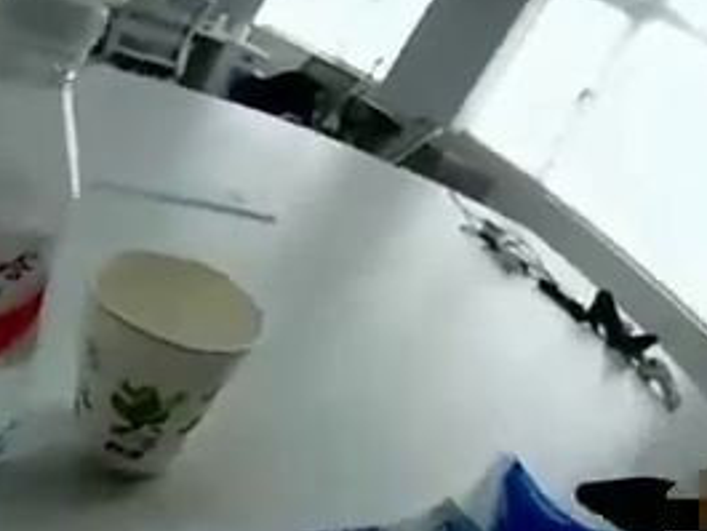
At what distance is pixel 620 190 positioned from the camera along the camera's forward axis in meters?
2.363

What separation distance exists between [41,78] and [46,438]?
0.156 m

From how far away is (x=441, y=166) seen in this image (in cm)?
245.2

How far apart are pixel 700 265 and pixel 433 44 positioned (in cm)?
185.1

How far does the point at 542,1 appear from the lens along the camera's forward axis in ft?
8.850

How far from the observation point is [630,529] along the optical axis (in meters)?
0.199

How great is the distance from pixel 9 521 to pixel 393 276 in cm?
52.7

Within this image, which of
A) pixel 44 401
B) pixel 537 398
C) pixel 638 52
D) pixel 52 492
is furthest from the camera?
pixel 638 52

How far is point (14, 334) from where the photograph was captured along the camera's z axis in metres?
0.153

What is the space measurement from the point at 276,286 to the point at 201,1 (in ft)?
9.939

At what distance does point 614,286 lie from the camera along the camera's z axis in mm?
2265

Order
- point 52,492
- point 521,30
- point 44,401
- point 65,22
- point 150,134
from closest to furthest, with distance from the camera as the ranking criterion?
1. point 65,22
2. point 52,492
3. point 44,401
4. point 150,134
5. point 521,30

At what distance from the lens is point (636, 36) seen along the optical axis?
92.92 inches

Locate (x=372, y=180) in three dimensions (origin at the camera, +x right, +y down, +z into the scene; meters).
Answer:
(0.040, -0.174, 1.143)

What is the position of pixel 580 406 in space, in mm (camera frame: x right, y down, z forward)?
(281, 160, 639)

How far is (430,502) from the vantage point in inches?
12.39

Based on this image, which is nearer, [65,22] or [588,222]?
[65,22]

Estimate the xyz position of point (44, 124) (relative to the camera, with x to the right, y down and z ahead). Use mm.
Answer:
(-84, -44, 138)

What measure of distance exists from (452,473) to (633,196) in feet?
7.699

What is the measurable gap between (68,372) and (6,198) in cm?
14.6

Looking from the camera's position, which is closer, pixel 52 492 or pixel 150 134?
pixel 52 492

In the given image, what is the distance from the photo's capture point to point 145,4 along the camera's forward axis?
109.81 inches

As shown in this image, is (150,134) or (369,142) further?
(369,142)
